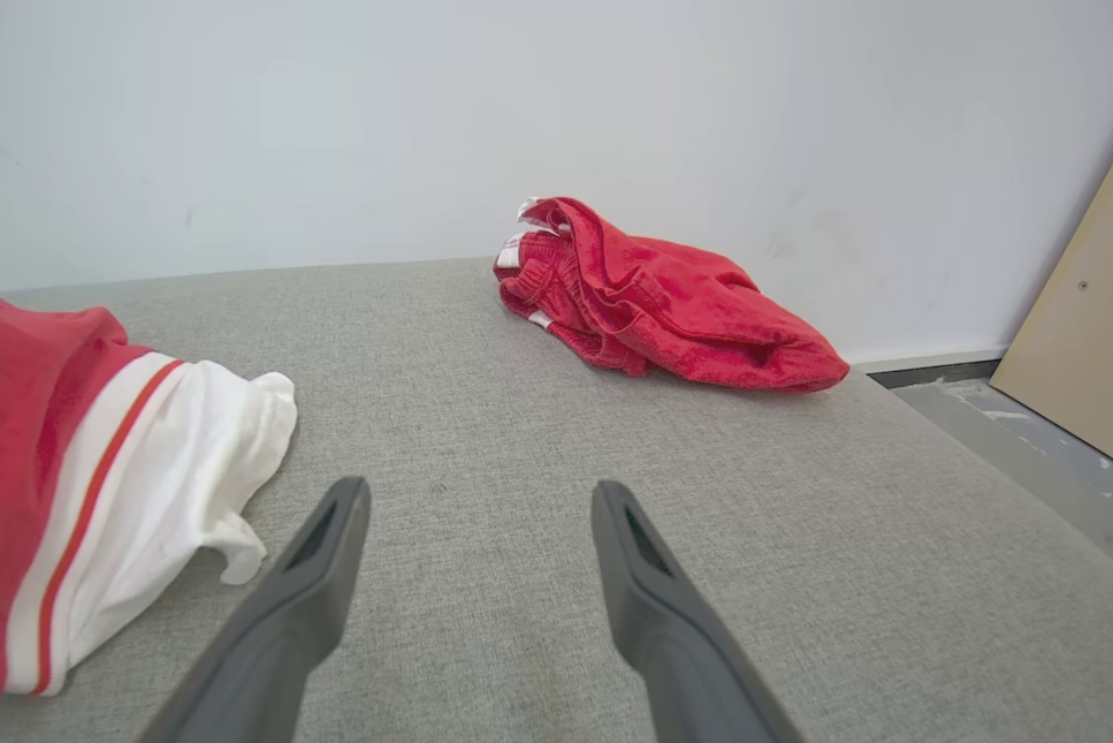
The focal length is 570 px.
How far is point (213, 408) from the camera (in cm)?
21.0
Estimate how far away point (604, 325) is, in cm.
28.0
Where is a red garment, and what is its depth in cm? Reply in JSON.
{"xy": [643, 301], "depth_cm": 27.7}
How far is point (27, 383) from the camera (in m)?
0.156
